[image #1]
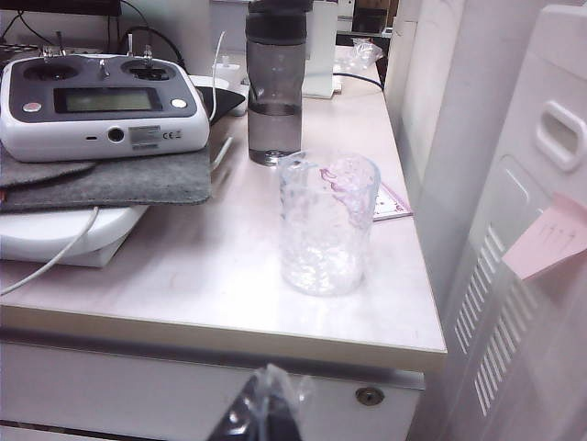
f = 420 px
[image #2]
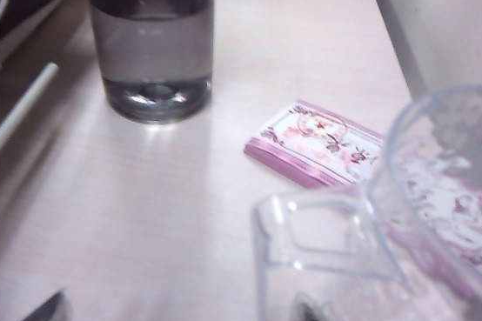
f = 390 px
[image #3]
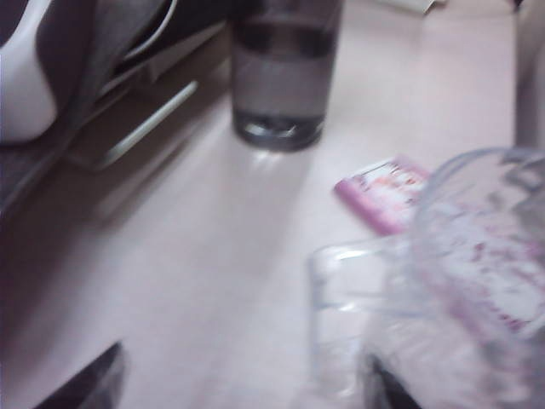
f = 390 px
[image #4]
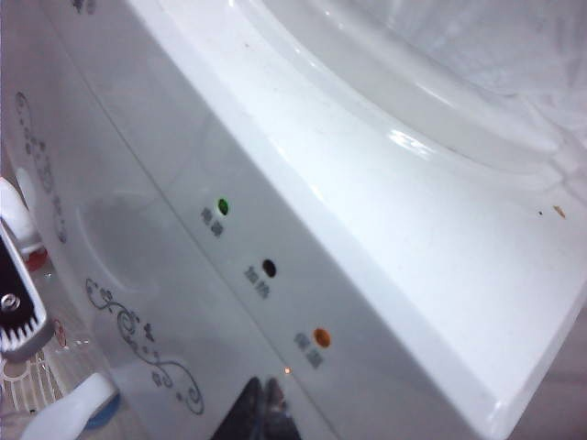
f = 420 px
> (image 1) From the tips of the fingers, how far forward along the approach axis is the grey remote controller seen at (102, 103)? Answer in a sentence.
Depth-wise, along the approach, the grey remote controller seen at (102, 103) lies in front of the fingers by 30.8 centimetres.
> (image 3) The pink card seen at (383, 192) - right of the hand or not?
Yes.
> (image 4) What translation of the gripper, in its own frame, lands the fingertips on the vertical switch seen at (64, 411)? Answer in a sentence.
For the tool tip to get to the vertical switch seen at (64, 411), move it 9.8 centimetres left, 9.1 centimetres down and 5.1 centimetres forward.
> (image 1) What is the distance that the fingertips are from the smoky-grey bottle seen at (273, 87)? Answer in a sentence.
The smoky-grey bottle seen at (273, 87) lies roughly 44.6 centimetres from the fingertips.
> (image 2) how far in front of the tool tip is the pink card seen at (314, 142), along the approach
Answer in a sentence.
The approach-axis offset between the TCP and the pink card seen at (314, 142) is 13.4 centimetres.
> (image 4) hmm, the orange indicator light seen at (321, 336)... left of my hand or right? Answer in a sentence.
To center on the orange indicator light seen at (321, 336), the arm must translate right.
